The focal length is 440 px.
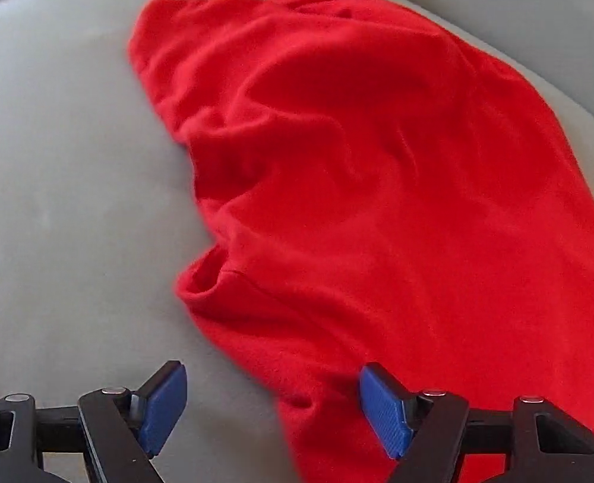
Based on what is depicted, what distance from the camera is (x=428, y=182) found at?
0.273 meters

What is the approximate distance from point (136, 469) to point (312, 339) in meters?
0.112

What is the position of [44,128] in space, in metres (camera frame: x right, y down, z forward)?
(-0.167, -0.079, 0.256)

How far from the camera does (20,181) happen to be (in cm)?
22.4

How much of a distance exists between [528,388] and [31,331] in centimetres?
22.8

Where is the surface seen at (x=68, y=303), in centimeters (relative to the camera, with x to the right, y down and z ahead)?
(-10.6, 2.7, 18.6)

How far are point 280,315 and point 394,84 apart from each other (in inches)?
7.27

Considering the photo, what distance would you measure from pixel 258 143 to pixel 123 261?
3.66 inches

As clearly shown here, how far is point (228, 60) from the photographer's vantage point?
285 mm

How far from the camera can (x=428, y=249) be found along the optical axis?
0.232 metres

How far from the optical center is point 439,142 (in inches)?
11.80

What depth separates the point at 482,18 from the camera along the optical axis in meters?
0.469

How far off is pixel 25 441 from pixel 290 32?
0.294m

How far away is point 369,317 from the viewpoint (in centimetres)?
17.8

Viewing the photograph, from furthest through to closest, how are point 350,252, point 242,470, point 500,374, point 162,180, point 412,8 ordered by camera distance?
point 412,8 > point 162,180 > point 350,252 > point 500,374 > point 242,470

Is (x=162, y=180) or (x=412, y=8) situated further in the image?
(x=412, y=8)

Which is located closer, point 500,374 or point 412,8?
point 500,374

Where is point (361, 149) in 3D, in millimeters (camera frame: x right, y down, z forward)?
(40, -57, 268)

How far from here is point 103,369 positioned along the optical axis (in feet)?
0.563

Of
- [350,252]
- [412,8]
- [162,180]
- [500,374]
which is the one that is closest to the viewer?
[500,374]

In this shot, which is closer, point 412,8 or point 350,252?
point 350,252

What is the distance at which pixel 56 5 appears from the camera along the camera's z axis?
385 mm

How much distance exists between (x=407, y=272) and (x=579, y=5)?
0.442 meters
